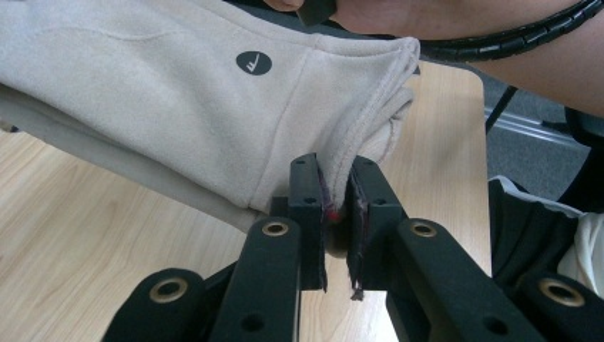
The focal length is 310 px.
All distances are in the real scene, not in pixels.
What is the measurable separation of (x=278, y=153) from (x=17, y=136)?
0.375 meters

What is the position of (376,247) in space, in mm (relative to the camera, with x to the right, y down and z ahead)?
(19, 20, 80)

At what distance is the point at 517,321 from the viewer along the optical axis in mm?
47

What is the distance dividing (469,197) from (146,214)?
316mm

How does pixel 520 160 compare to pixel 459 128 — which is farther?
pixel 520 160

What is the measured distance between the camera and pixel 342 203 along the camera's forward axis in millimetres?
94

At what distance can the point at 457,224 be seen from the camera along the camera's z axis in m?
0.292

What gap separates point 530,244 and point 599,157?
0.199 metres

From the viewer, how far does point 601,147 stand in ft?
1.228

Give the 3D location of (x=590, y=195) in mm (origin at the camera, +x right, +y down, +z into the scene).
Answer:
(410, 35, 437)

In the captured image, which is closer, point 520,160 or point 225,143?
point 225,143

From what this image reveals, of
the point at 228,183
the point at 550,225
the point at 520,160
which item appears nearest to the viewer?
the point at 228,183

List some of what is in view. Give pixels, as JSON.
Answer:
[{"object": "small black round label", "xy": [254, 63]}]

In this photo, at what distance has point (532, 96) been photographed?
121.5 cm

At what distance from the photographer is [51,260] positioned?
265 millimetres

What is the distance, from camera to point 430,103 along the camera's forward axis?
0.379 metres

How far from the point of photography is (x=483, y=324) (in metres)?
0.047

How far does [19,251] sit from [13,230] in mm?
25
